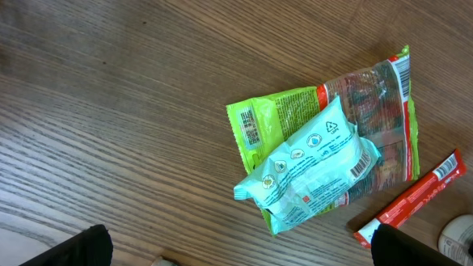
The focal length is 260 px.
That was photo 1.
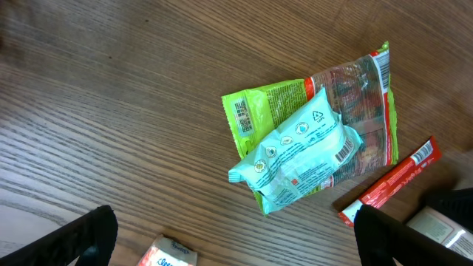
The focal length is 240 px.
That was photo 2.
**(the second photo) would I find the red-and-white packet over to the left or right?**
right

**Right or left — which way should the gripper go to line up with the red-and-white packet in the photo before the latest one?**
right

